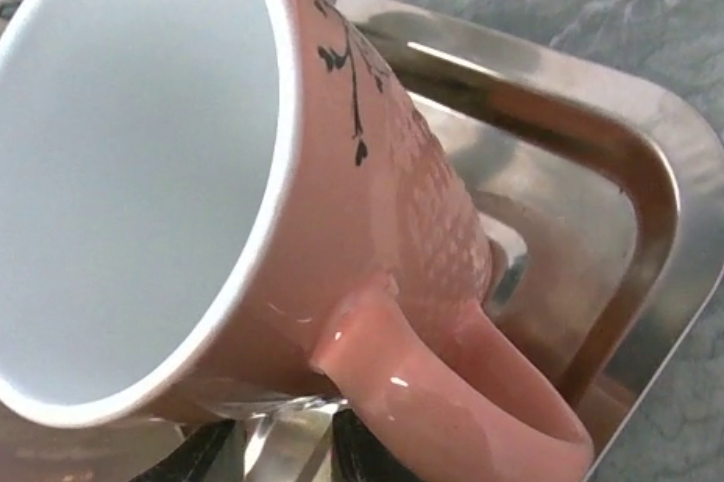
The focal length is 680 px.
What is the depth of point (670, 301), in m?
0.140
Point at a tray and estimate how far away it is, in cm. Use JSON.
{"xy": [585, 153], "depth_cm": 16.1}
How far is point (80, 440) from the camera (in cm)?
18.7
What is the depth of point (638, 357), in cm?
14.3
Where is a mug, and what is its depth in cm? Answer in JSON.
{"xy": [286, 256], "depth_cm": 8.5}
